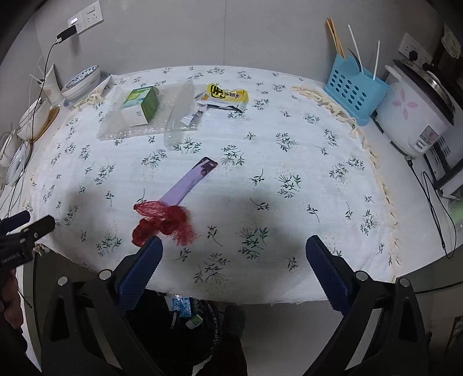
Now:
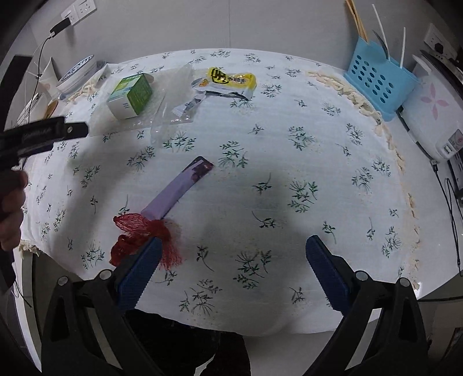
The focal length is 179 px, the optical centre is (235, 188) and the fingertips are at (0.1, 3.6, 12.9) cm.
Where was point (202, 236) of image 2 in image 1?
[211, 218]
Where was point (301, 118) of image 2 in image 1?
[286, 126]
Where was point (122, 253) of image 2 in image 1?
[143, 234]
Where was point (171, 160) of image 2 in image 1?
[181, 160]
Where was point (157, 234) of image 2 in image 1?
[172, 218]
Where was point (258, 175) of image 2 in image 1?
[253, 171]
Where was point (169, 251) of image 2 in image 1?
[184, 231]
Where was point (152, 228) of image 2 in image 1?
[168, 213]
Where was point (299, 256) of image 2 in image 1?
[290, 232]
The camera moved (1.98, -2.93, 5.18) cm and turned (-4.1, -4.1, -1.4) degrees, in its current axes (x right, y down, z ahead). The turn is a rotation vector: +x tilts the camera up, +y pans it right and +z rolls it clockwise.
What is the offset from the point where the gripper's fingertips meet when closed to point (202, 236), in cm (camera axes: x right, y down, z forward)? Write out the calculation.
Match in image 1: (211, 218)
Lens distortion: small
Corrected for the turn = (211, 218) rotated by (4.1, 4.1, 1.4) degrees = (224, 204)
Shift in y = 204 - 236 = -32 px
Pixels from centre = 204 - 188 = 16 px
Depth = (focal length × move down - pixels from centre × move ahead) / shift = (179 × (-2.93) - 16 × 5.18) / (-32) = (-524.47 - 82.88) / (-32) = -607.35 / (-32) = 19.0 cm
Right of the camera ≈ -3.7 cm
Down from the camera ≈ 5.2 cm
From the fingertips = (right, down, depth) - fingertips = (-3.7, 5.2, 19.0) - (0.1, 3.6, 12.9) = (-3.8, 1.6, 6.1) cm
Between the fingers? no
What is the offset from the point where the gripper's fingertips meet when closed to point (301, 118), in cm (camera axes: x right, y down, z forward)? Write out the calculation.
Match in image 1: (286, 126)
Lens distortion: too large to triangulate
Depth by eye ≈ 25.1 cm
Right of the camera ≈ 10.3 cm
Down from the camera ≈ -10.9 cm
From the fingertips = (right, down, depth) - fingertips = (10.3, -10.9, 25.1) - (0.1, 3.6, 12.9) = (10.2, -14.5, 12.2) cm
Between the fingers? no
